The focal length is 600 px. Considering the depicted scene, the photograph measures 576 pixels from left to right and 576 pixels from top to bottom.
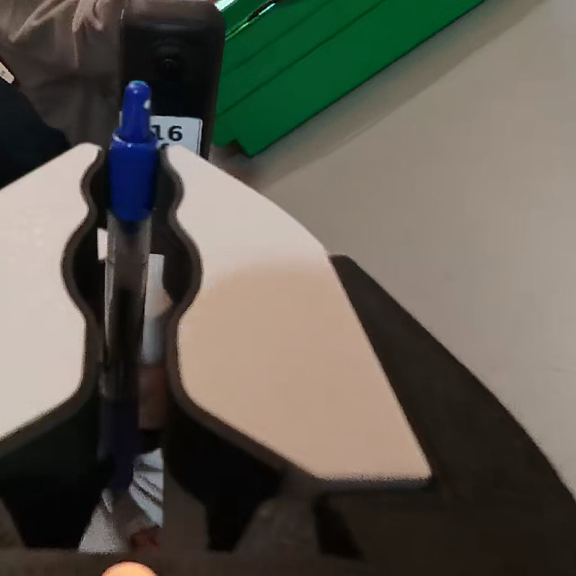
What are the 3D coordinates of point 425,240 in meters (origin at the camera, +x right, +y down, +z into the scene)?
(0.062, -0.028, 0.316)

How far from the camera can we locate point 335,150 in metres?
0.451

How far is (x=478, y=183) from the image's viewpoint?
0.330 meters

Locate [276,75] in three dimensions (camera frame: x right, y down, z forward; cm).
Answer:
(-1.1, -18.3, 49.8)

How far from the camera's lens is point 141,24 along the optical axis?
227 mm

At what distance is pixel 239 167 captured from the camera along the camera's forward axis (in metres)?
0.541

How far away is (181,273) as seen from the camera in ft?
0.333

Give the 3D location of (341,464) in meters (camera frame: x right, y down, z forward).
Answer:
(0.005, 0.018, 0.074)

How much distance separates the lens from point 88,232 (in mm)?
96

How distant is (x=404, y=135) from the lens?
411 mm

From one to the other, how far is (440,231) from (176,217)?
0.763ft

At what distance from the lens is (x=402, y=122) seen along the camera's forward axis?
0.427m

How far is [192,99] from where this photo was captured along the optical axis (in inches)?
10.07
